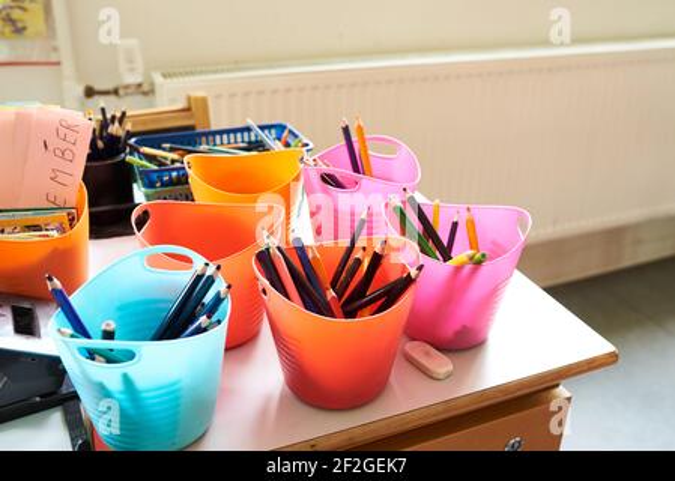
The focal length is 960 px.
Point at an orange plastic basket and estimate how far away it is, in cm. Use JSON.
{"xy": [340, 341], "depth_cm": 84.6}
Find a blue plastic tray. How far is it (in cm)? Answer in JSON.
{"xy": [203, 140], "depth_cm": 128.5}
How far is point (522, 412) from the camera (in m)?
0.964
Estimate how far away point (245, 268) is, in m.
0.924
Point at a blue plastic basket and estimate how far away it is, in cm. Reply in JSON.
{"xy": [154, 367], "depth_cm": 79.5}
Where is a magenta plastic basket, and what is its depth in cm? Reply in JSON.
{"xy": [466, 286], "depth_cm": 92.4}
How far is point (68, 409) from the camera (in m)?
0.893
